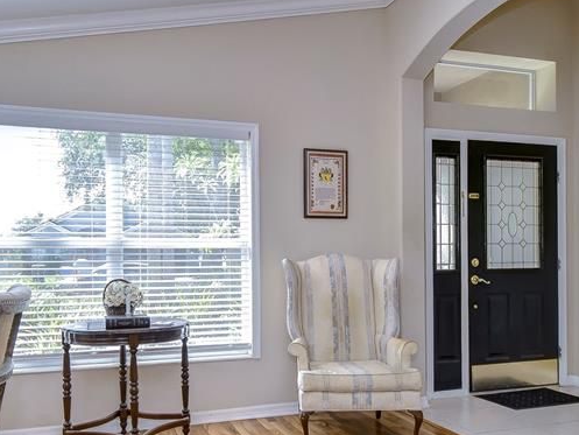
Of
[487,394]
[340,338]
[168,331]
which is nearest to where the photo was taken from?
[168,331]

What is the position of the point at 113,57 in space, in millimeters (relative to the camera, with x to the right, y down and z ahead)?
(-1159, -1040, 3500)

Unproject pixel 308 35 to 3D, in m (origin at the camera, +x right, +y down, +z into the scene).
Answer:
(0.12, -1.31, 4.03)

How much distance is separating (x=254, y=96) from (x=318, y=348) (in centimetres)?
178

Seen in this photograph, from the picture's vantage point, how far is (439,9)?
3.64 metres

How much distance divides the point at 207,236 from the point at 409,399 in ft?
5.40

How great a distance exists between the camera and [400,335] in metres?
3.69

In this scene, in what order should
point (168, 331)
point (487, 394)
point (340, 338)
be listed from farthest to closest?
point (487, 394) → point (340, 338) → point (168, 331)

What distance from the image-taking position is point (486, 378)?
4.68 meters

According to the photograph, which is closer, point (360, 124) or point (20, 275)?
point (20, 275)

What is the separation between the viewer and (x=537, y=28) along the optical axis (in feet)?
16.1

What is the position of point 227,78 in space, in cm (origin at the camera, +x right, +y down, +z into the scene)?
(-44, -95, 378)

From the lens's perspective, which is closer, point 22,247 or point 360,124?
point 22,247

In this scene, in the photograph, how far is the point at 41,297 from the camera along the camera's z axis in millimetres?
3275

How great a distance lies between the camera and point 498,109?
15.5ft

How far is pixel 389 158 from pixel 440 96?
0.88 m

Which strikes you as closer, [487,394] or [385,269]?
[385,269]

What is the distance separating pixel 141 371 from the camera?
3467 millimetres

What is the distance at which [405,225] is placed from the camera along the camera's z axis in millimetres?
4117

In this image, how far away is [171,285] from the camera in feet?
11.9

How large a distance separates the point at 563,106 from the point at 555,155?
424 millimetres

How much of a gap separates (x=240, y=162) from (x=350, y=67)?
112cm

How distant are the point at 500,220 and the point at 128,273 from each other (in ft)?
10.2
